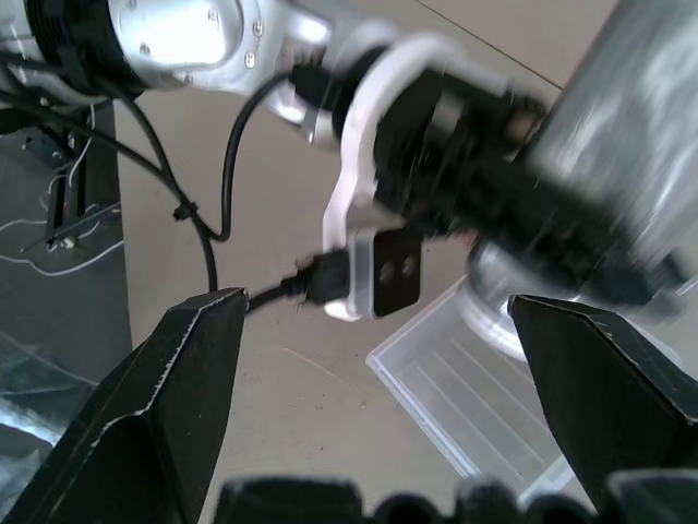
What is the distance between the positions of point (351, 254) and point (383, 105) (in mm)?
56

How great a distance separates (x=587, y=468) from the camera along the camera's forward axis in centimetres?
7.6

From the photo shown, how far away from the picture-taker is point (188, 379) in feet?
0.221

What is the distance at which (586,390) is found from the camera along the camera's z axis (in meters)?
0.075

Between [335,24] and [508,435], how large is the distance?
0.209 metres

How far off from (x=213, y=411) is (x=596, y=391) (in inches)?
2.62

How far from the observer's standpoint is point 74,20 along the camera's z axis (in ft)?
0.638

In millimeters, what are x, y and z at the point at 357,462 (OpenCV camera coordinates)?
(7, 108, 231)

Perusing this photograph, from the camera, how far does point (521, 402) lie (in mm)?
226

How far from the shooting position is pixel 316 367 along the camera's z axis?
0.269 m

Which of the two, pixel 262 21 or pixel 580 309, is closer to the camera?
pixel 580 309

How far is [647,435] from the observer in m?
0.063

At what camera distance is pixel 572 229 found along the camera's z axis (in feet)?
0.360

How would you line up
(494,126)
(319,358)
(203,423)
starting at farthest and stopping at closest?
(319,358) → (494,126) → (203,423)

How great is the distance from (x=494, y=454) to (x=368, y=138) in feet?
0.554

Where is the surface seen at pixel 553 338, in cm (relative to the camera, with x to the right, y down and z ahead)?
(4.2, 1.5, 8.6)

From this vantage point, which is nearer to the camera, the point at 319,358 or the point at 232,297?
the point at 232,297

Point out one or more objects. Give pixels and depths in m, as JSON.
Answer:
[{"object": "blurred jar", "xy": [633, 143], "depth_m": 0.110}]
